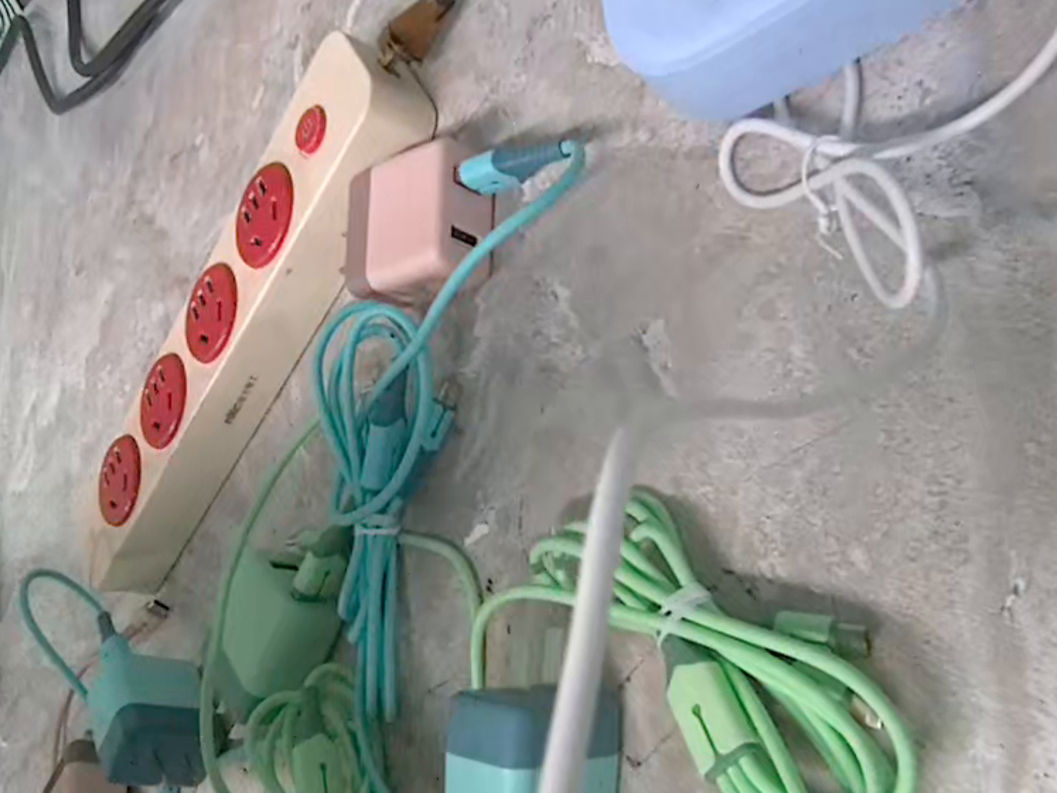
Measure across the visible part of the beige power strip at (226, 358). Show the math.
True size: about 23.6 cm
Edges: (100, 587), (384, 74)
Size in pixels = sqrt((384 - 100)^2 + (587 - 74)^2) = 586 px
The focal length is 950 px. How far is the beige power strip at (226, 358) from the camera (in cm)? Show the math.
Depth = focal length * true size / size in pixels = 950 * 23.6 / 586 = 38.3 cm
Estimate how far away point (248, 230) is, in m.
0.36
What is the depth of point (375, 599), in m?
0.31
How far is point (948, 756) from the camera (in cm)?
19.4
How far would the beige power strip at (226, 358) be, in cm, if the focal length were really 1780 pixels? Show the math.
Depth = focal length * true size / size in pixels = 1780 * 23.6 / 586 = 71.7 cm
